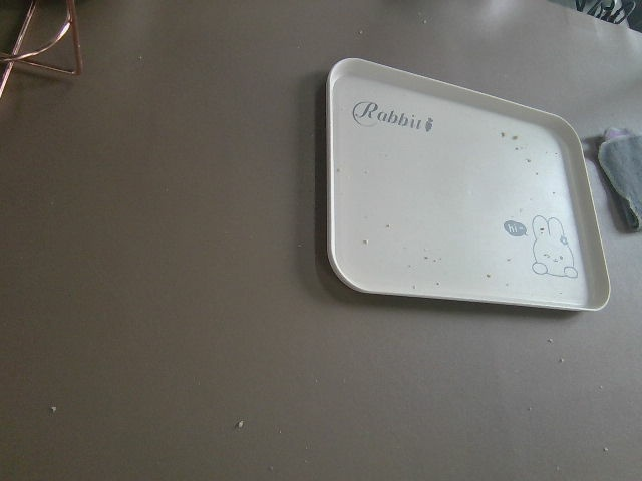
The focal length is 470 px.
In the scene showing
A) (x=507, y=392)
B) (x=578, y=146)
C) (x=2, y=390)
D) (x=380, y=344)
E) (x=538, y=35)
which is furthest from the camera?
(x=538, y=35)

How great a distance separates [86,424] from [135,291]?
0.278 feet

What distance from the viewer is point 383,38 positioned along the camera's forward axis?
0.473 m

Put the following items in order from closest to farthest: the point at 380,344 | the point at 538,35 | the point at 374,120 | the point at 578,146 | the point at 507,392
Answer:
the point at 380,344, the point at 507,392, the point at 374,120, the point at 578,146, the point at 538,35

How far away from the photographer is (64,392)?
27.9 cm

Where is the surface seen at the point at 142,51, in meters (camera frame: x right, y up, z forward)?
(-0.140, 0.151, 0.366)

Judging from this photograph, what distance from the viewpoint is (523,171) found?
1.602 ft

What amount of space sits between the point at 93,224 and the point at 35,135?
0.074m

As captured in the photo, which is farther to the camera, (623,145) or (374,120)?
(623,145)

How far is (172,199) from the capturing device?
13.35 inches

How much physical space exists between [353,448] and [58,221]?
25.5cm

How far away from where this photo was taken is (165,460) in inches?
11.32

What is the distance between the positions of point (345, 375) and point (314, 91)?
0.807 ft

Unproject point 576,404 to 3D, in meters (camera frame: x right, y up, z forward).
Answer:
(0.232, -0.147, 0.423)

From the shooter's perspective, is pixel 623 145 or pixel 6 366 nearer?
pixel 6 366

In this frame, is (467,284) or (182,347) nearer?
(182,347)

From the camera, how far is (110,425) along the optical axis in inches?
11.12

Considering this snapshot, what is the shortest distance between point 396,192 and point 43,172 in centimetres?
27.4

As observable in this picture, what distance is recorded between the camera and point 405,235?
40.7cm

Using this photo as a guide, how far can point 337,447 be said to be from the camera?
330 millimetres

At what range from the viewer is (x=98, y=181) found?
32.3 centimetres

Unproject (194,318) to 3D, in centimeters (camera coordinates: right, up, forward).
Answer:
(-8.7, -5.1, 32.0)

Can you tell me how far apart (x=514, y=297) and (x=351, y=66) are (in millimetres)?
261
